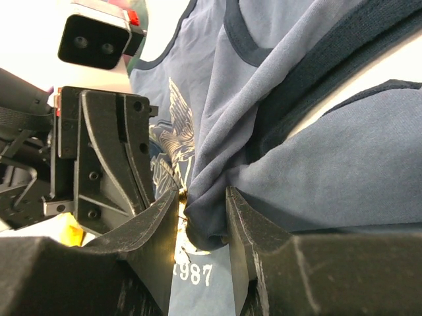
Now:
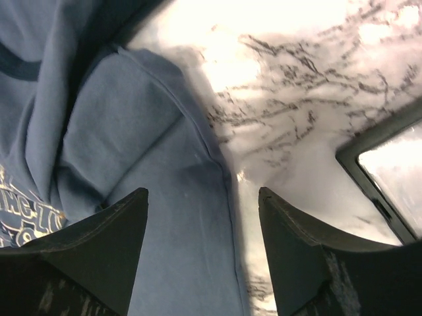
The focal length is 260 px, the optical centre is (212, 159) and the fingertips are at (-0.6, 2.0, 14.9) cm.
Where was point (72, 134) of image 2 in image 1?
[283, 149]
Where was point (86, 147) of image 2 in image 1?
[284, 171]
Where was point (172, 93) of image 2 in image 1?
out of view
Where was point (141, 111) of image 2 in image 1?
[395, 175]
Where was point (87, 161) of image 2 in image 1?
[271, 185]
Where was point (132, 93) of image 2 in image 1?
[406, 147]
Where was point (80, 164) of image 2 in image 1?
[262, 182]
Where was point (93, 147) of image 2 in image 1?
[292, 176]
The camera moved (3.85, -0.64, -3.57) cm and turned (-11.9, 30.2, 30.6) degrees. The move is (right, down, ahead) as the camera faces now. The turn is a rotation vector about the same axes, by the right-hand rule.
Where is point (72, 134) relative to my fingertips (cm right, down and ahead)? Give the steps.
Same point in image 1: (283, 149)
Lens distortion: small
Corrected for the turn = (283, 149) rotated by (11.9, -30.2, -30.6) degrees = (118, 96)
Disparity in x = 118 - 72 = 46 px
Pixels from centre = 118 - 212 = -94 px
Depth = (focal length × move right - pixels from centre × move ahead) / disparity = (260 × 3.85 - (-94) × (-3.57)) / 46 = (1001 - 335.58) / 46 = 665.42 / 46 = 14.5 cm
Right of the camera = (x - centre x) × depth / focal length = (72 - 212) × 14.5 / 260 = -7.8 cm
Down from the camera = (y - centre y) × depth / focal length = (134 - 159) × 14.5 / 260 = -1.4 cm
From the fingertips = (right, down, depth) - fingertips = (-7.8, -1.4, 14.5) - (-0.6, 2.0, 14.9) = (-7.2, -3.4, -0.4) cm
Would the fingertips close on that exact spot? no
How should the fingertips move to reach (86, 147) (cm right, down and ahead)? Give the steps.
Same point in image 1: (284, 171)
Lens distortion: small
Corrected for the turn = (284, 171) rotated by (11.9, -30.2, -30.6) degrees = (131, 116)
Disparity in x = 131 - 86 = 45 px
Pixels from centre = 131 - 212 = -81 px
Depth = (focal length × move right - pixels from centre × move ahead) / disparity = (260 × 3.85 - (-81) × (-3.57)) / 45 = (1001 - 289.17) / 45 = 711.83 / 45 = 15.8 cm
Right of the camera = (x - centre x) × depth / focal length = (86 - 212) × 15.8 / 260 = -7.7 cm
Down from the camera = (y - centre y) × depth / focal length = (147 - 159) × 15.8 / 260 = -0.7 cm
From the fingertips = (right, down, depth) - fingertips = (-7.7, -0.7, 15.8) - (-0.6, 2.0, 14.9) = (-7.1, -2.7, 0.9) cm
Would the fingertips close on that exact spot? no
